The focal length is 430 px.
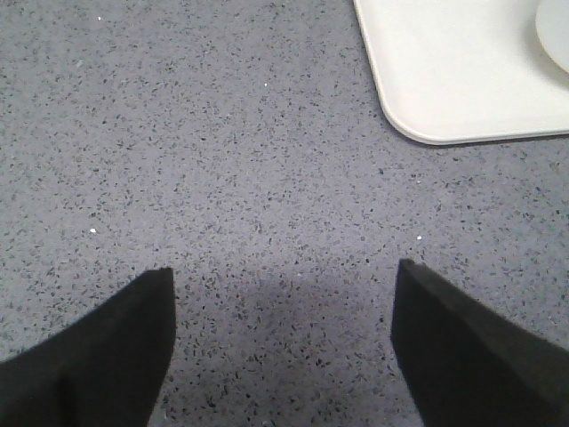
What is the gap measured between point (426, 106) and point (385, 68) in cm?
4.1

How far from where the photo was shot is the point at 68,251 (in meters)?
0.244

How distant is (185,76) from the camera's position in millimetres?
301

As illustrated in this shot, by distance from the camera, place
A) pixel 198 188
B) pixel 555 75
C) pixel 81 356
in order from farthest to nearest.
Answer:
pixel 555 75
pixel 198 188
pixel 81 356

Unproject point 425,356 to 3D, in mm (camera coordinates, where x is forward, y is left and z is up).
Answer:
(96, -31, -36)

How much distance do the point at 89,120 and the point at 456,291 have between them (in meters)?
0.258

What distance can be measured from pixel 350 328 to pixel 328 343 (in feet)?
0.047

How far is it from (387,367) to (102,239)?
0.554 ft

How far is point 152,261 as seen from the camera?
9.57 inches

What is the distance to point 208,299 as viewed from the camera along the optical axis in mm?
235

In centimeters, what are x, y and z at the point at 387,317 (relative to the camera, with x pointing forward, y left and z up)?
(23.5, -5.5, -6.6)

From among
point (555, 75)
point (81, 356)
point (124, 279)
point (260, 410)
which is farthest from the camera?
point (555, 75)

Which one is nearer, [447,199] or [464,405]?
[464,405]

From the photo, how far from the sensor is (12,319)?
0.227 meters

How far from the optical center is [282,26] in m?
0.326

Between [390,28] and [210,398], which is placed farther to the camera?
[390,28]

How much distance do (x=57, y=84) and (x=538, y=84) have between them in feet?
1.085

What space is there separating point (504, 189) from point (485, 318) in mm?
216

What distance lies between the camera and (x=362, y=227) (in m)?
0.258

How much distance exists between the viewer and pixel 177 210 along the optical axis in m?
0.257

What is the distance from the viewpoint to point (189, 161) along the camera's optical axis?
0.272 m

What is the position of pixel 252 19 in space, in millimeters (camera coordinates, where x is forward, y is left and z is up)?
(328, 25, 131)

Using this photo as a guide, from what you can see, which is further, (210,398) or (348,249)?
(348,249)
